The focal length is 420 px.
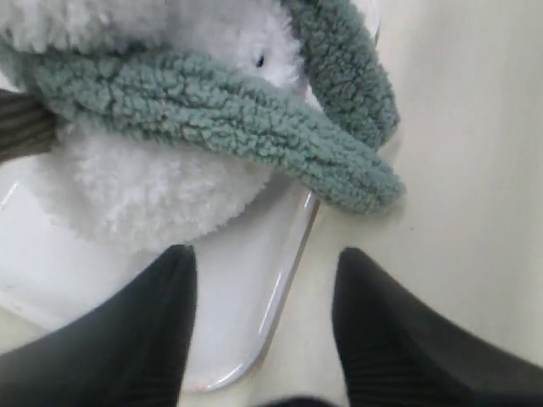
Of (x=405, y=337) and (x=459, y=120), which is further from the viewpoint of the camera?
(x=459, y=120)

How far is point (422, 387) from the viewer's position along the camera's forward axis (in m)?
0.06

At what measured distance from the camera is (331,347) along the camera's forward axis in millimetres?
185

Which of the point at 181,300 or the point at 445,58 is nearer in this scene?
the point at 181,300

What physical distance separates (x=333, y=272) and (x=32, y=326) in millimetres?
151

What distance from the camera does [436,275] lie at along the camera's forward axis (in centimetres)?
19.0

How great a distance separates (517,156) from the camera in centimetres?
20.9

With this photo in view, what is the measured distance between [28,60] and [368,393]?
0.13 m

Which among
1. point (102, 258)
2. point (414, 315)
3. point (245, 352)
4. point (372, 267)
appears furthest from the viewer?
point (102, 258)

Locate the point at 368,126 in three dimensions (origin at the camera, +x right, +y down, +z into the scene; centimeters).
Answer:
(4.3, -2.5, 18.3)

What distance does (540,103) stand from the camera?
0.720ft

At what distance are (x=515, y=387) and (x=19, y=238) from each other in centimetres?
24.4

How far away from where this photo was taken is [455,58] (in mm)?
240

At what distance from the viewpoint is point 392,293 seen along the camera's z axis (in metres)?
0.09

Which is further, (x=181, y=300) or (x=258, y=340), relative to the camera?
(x=258, y=340)

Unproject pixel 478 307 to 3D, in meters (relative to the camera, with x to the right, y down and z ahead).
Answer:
(0.090, 0.053, 0.182)

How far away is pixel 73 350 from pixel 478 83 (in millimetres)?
235

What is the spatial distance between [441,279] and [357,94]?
0.09 m

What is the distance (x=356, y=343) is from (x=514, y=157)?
0.16 m

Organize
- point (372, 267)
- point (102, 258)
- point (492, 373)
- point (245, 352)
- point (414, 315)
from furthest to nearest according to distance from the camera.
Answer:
point (102, 258)
point (245, 352)
point (372, 267)
point (414, 315)
point (492, 373)

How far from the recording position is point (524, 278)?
18.4 centimetres

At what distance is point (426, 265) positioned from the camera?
19.3 cm

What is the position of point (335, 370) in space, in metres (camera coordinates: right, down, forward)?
(0.028, 0.080, 0.180)
